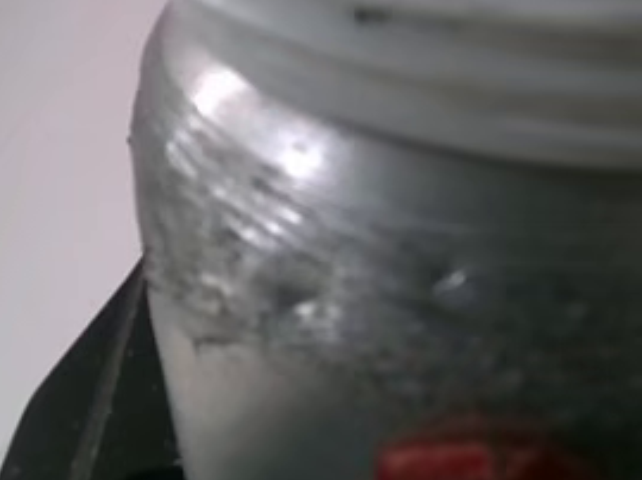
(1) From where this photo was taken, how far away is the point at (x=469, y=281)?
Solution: 5.6 cm.
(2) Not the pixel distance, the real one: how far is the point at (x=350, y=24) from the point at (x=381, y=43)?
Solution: 0.2 cm.
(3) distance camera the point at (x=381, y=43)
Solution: 5.4 cm.
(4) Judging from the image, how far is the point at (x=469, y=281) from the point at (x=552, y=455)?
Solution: 1.2 cm.
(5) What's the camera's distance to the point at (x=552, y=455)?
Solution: 5.8 cm.
